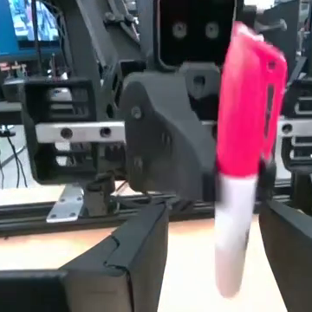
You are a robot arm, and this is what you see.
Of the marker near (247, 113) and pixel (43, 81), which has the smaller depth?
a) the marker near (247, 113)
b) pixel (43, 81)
a
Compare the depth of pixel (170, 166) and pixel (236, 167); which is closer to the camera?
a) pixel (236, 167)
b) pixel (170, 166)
a
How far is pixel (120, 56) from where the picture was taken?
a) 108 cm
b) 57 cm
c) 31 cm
c
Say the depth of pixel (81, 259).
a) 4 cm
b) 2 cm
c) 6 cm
c
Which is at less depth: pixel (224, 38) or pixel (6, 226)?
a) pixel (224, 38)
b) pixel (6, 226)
a
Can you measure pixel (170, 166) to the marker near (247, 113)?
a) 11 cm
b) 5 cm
b
